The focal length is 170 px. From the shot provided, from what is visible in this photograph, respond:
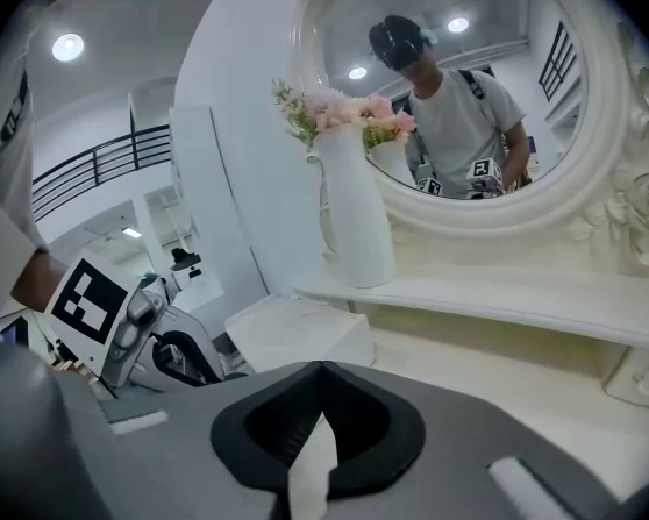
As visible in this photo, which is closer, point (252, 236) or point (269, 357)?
point (269, 357)

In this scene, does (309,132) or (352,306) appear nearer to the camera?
(309,132)

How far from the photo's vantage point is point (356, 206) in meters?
0.245

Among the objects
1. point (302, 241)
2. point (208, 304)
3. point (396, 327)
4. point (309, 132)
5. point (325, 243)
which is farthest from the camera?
point (208, 304)

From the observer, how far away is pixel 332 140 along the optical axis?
22.4 cm

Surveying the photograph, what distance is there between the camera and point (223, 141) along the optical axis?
0.768 meters

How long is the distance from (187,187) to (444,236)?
3.597ft

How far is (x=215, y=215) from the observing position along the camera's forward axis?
0.857 meters

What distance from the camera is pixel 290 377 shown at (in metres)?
0.079

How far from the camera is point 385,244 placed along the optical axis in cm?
25.2

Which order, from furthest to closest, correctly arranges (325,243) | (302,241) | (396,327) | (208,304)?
(208,304), (302,241), (325,243), (396,327)

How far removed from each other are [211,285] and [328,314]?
1.260 meters

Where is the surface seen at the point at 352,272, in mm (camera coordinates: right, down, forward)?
(45, 20, 275)

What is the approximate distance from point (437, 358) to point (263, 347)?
0.794 feet

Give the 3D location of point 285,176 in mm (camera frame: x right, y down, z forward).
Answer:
(-121, -263, 519)

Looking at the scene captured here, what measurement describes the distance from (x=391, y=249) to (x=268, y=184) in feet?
1.751

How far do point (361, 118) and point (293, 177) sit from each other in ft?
1.043

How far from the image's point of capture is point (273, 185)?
0.582 meters

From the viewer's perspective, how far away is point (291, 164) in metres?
0.477

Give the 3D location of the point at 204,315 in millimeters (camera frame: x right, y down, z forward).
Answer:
(-693, 312, 861)

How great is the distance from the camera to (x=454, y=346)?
0.200 metres

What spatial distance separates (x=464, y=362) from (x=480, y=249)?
158 millimetres

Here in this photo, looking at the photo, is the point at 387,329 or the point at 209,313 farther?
the point at 209,313
